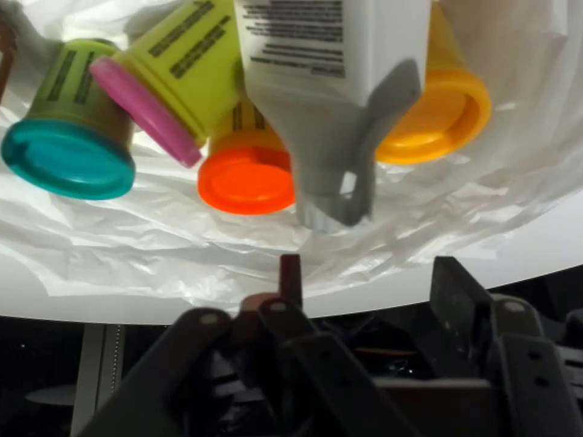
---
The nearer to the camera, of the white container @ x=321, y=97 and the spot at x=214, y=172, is the white container @ x=321, y=97.
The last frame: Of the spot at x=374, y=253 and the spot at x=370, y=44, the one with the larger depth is the spot at x=374, y=253.
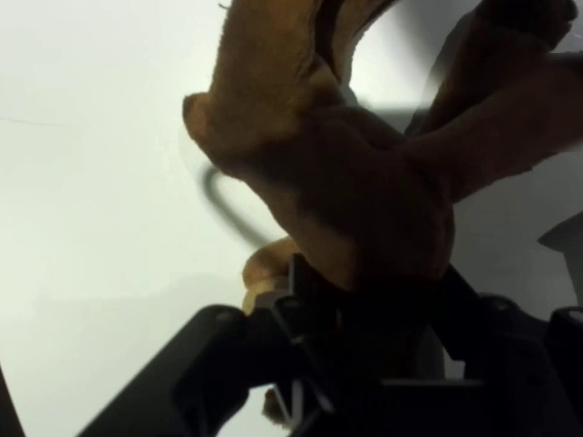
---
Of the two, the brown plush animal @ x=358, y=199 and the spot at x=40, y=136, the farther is the spot at x=40, y=136.
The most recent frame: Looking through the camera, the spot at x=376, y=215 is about 13 centimeters away.
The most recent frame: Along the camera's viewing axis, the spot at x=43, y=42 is 20 centimeters out.
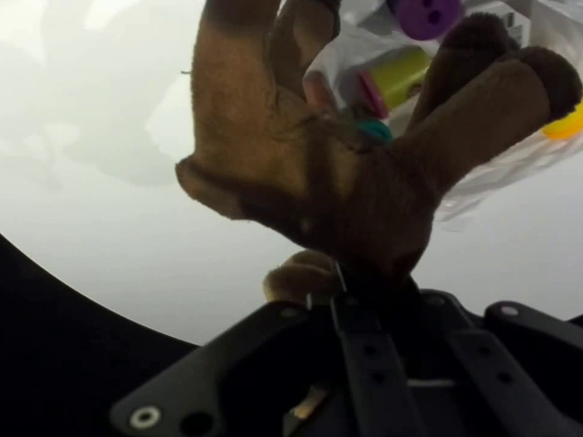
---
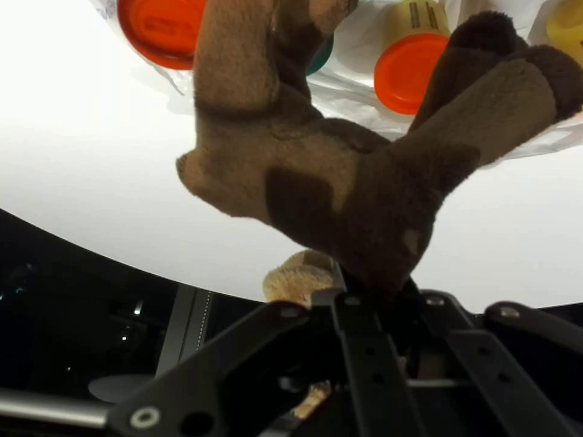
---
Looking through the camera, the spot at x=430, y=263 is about 53 centimeters away.
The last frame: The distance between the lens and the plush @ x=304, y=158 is 13 centimeters.
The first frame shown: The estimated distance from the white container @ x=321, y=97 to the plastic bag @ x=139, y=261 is 18 centimeters.
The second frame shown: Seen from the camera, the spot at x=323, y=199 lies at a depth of 14 centimeters.
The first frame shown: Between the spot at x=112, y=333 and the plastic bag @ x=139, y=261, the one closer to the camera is the plastic bag @ x=139, y=261.
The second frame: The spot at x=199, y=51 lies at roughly 19 centimeters from the camera.
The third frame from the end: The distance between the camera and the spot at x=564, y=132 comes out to 13 centimeters.
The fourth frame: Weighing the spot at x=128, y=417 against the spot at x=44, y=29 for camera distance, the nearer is the spot at x=128, y=417.
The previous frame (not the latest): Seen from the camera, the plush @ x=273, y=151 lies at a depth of 13 centimeters.
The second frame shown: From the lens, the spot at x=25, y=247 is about 22 centimeters away.
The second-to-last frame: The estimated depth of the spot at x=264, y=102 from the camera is 13 centimeters.
